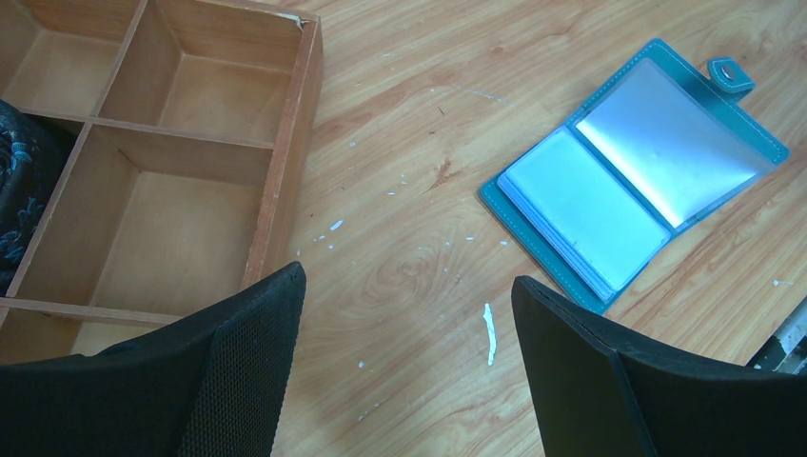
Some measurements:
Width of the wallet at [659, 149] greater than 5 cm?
Yep.

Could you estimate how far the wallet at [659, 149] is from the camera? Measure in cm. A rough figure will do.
About 24 cm.

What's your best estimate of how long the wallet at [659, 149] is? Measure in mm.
About 155 mm.

